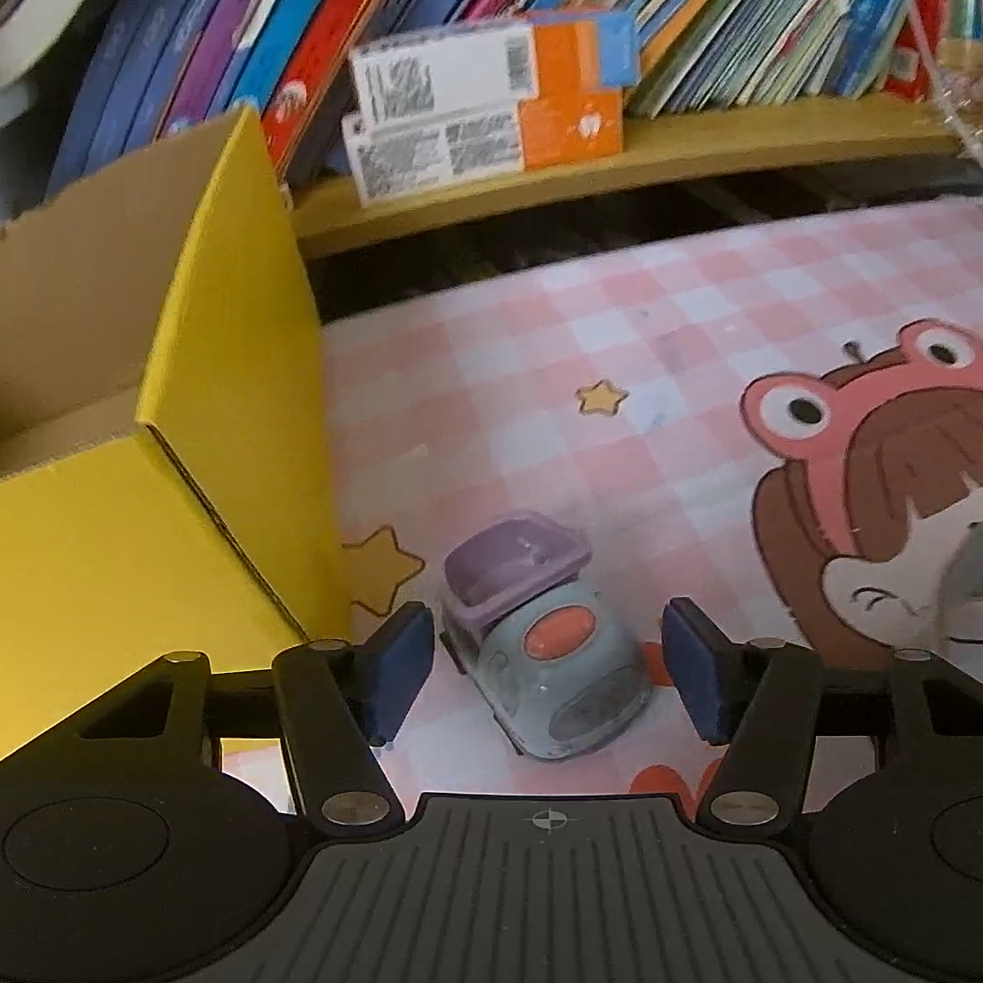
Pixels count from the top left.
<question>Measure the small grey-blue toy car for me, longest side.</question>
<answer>approx. 6.2cm</answer>
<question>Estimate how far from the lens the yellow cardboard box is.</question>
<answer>approx. 10.2cm</answer>
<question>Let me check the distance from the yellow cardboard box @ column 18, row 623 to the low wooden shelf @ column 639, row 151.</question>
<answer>approx. 35.4cm</answer>
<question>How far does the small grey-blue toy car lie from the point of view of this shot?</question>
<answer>approx. 14.5cm</answer>
